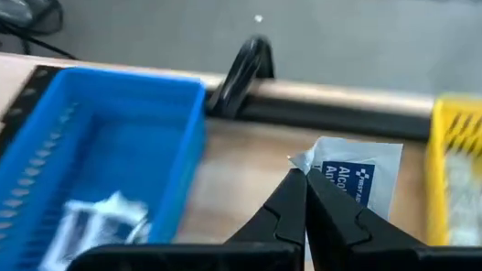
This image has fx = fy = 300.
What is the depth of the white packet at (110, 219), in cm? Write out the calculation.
Real size: about 7.1 cm
Endpoints: (48, 246), (145, 205)
Size in the image = sqrt((145 - 48)^2 + (246 - 205)^2) = 105 px
Distance = focal length * real size / size in the image = 300 * 7.1 / 105 = 20.3 cm
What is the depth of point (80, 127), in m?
0.226
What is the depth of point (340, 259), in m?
0.062
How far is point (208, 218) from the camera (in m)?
0.214
